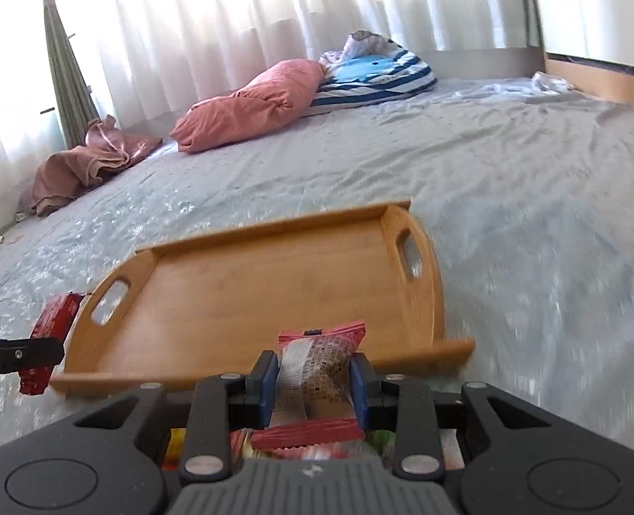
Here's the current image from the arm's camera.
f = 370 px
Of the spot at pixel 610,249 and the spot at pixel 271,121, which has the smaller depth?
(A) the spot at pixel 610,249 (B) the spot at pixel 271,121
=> A
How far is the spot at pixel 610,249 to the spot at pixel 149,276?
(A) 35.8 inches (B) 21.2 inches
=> B
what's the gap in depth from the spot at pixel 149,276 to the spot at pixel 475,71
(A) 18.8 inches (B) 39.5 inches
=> B
